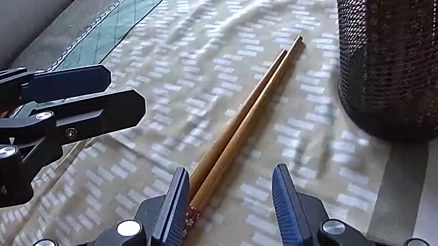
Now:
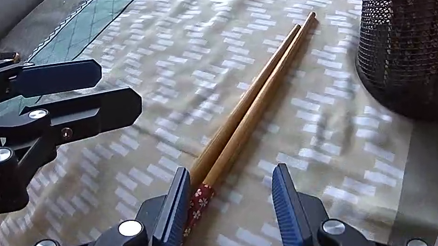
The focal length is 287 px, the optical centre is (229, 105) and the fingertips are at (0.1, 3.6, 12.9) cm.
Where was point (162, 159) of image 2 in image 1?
[156, 182]
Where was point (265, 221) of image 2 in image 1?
[244, 239]
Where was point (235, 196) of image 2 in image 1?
[217, 217]
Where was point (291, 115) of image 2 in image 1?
[273, 141]
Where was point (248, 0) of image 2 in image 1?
[239, 25]
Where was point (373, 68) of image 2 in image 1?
[351, 94]
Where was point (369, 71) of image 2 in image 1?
[347, 96]
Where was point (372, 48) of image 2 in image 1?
[349, 75]
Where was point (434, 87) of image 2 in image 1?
[410, 111]
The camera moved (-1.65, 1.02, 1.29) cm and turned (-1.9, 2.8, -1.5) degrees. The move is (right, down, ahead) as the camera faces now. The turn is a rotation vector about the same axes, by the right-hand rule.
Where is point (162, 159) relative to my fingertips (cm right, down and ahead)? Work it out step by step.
Same point in image 1: (156, 182)
Lens distortion: too large to triangulate
Depth by eye ≈ 15.0 cm
Right of the camera = (x - centre x) · depth / focal length = (162 - 229) · 15.0 / 287 = -3.5 cm
Down from the camera = (y - centre y) · depth / focal length = (159 - 105) · 15.0 / 287 = 2.8 cm
From the fingertips = (right, down, depth) - fingertips = (-3.5, 2.8, 15.0) - (0.1, 3.6, 12.9) = (-3.6, -0.8, 2.1) cm
If I closed now, would that point be between the fingertips? no
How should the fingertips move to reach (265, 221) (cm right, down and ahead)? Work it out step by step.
Same point in image 1: (244, 239)
Lens distortion: large, but it mostly cancels out here
Corrected for the turn = (244, 239) rotated by (1.9, -2.8, 1.5) degrees = (227, 228)
Parallax in x = 227 - 265 = -38 px
Pixels from centre = 227 - 229 = -2 px
Depth = (focal length · move right - pixels from centre · move ahead) / parallax = (287 · (-1.65) - (-2) · 1.29) / (-38) = (-473.55 - (-2.58)) / (-38) = -470.97 / (-38) = 12.4 cm
Right of the camera ≈ 1.7 cm
Down from the camera ≈ 5.4 cm
From the fingertips = (right, down, depth) - fingertips = (1.7, 5.4, 12.4) - (0.1, 3.6, 12.9) = (1.6, 1.8, -0.5) cm
If I closed now, would that point be between the fingertips? maybe
